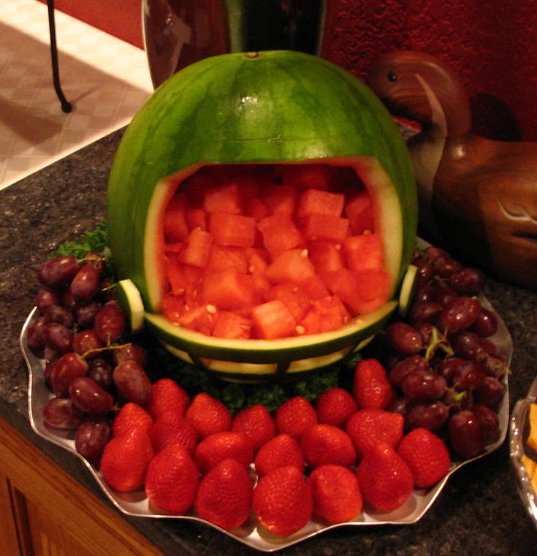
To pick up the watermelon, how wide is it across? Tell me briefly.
Around 0.227 metres, I'd say.
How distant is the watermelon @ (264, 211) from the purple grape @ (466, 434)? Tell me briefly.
~0.221 metres
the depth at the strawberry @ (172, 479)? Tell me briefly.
Looks like 0.730 metres.
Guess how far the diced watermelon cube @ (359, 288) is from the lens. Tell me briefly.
Depth: 0.801 metres.
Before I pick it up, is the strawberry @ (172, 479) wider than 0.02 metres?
yes
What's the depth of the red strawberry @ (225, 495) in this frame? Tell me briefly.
About 0.719 metres from the camera.
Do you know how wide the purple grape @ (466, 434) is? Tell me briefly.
Best guess: 0.024 metres.
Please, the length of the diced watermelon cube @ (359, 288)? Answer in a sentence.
It comes to about 0.053 metres.
